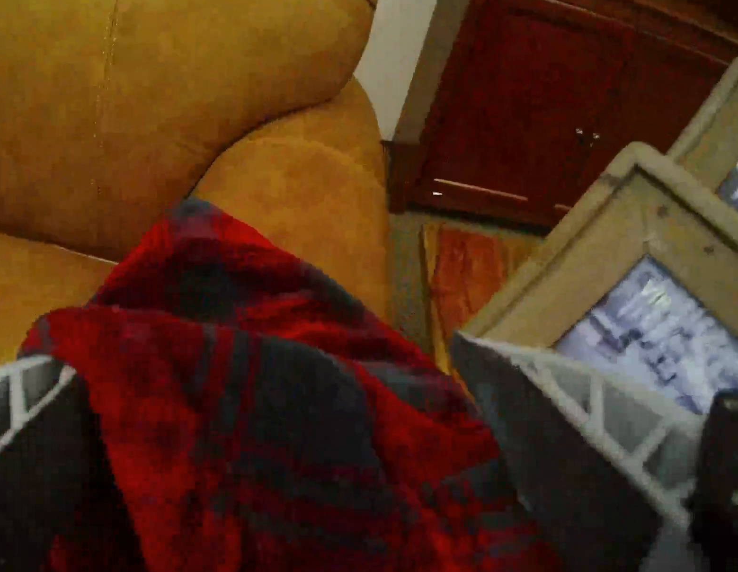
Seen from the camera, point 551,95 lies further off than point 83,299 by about 27.4 inches.
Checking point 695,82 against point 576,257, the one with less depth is point 576,257.
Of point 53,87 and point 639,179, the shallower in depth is point 639,179.
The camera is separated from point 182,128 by 20.7 inches.
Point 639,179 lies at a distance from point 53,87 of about 24.6 inches.
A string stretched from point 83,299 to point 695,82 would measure 59.4 inches.
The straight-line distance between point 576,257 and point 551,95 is 39.0 inches.
